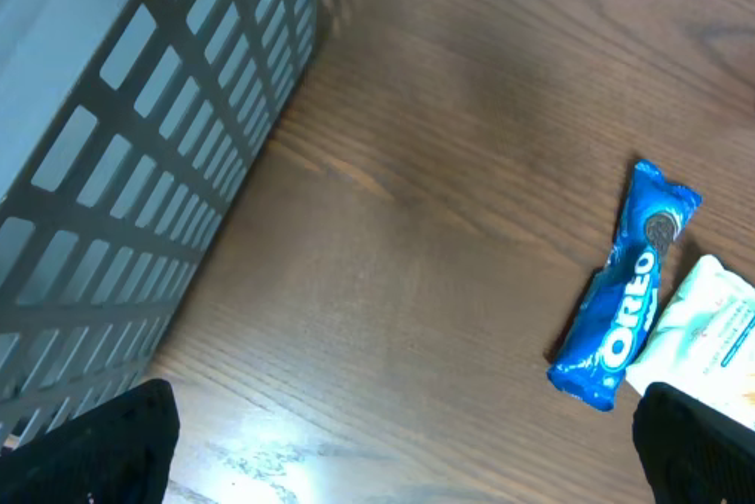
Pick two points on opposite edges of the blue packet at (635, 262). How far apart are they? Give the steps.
Actual span: about 18.4 cm
Edges: (579, 398), (669, 183)
Apparent span = sqrt((669 - 579)^2 + (398 - 183)^2) = 233 px
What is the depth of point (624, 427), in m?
0.37
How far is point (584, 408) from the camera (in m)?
0.37
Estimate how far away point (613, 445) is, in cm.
36.8
